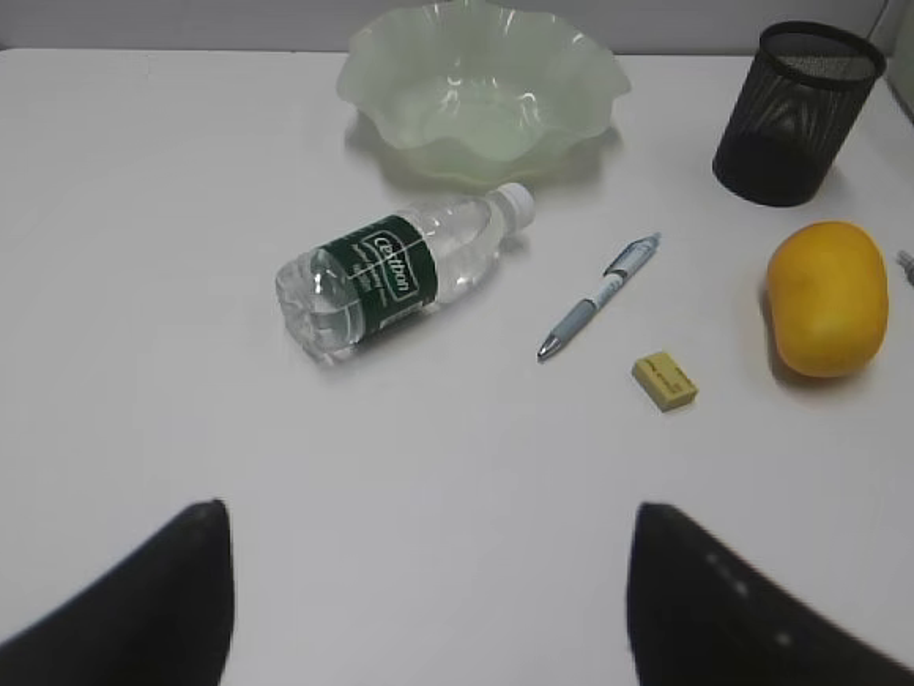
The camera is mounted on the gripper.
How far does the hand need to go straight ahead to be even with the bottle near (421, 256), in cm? Around 33.3 cm
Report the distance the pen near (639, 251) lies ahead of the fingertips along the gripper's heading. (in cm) Around 40.6 cm
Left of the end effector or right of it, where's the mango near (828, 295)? Right
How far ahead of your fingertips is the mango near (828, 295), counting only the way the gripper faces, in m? Around 0.322 m
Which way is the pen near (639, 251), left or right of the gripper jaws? Right
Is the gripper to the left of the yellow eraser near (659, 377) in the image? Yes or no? Yes
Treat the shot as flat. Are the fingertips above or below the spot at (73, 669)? Above
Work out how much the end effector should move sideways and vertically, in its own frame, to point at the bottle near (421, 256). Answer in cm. Right 0.2 cm / down 3.3 cm
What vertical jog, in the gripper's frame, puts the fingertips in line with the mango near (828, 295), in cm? Down 5.3 cm
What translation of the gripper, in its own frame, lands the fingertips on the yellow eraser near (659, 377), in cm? Right 13.7 cm / down 9.7 cm / forward 30.8 cm
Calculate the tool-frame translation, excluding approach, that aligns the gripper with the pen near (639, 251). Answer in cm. Right 14.6 cm / down 4.8 cm
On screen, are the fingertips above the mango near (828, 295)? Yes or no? No
